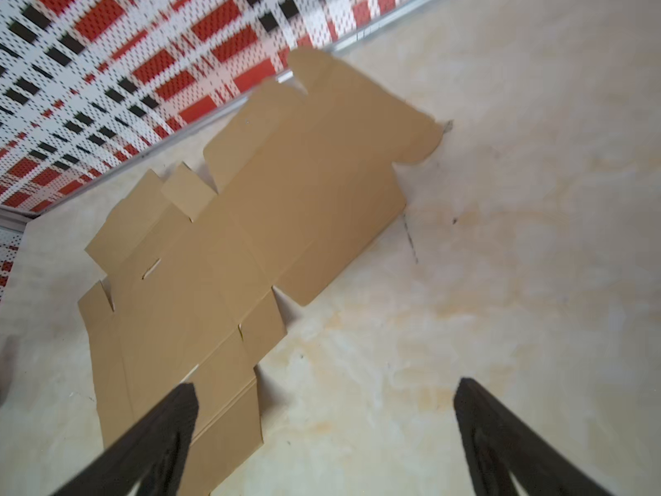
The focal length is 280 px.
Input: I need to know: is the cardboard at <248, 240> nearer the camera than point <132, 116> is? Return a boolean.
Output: true
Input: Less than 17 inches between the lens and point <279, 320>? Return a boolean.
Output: true
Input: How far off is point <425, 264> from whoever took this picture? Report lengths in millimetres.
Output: 212 millimetres
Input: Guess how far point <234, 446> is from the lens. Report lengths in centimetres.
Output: 22.8 centimetres
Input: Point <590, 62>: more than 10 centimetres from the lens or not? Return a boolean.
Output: true
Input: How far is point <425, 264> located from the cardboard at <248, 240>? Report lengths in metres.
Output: 0.180 metres
